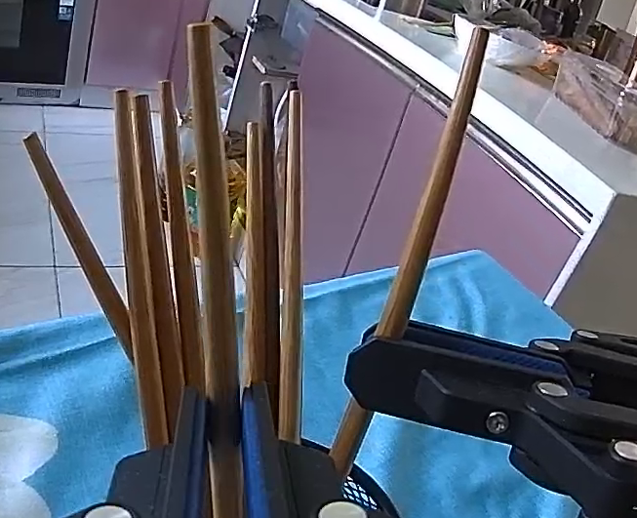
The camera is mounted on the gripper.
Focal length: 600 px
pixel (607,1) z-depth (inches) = 147.6
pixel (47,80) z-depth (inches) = 80.6
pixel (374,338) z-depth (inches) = 5.6
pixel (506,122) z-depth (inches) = 29.7
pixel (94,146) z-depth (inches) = 77.4
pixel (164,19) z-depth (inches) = 82.7
